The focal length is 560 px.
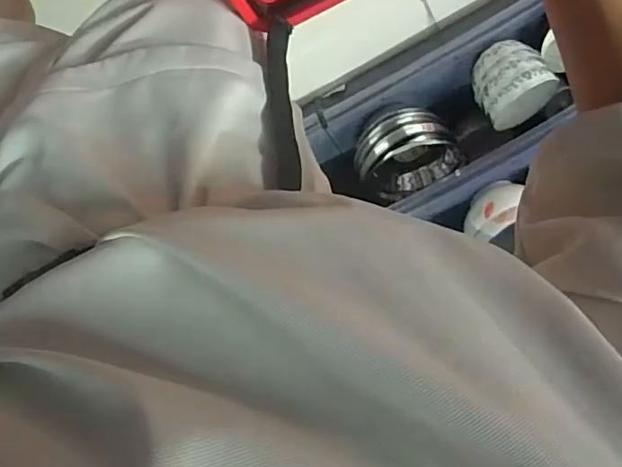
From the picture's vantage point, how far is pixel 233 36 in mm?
436

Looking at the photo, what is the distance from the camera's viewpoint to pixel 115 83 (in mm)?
378

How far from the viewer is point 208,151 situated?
1.163 ft

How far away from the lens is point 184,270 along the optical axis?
0.248 m

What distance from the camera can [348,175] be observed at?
1.319 meters

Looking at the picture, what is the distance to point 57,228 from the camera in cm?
31.2

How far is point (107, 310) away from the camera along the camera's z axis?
9.74 inches

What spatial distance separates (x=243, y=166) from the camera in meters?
0.368

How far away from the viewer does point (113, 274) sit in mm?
256
